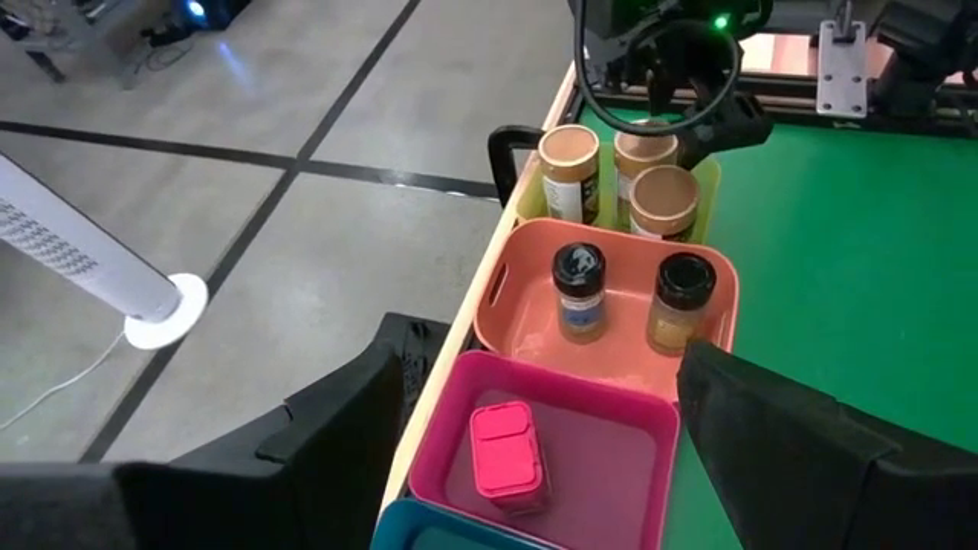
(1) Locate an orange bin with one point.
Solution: column 520, row 274
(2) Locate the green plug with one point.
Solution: no green plug in this image
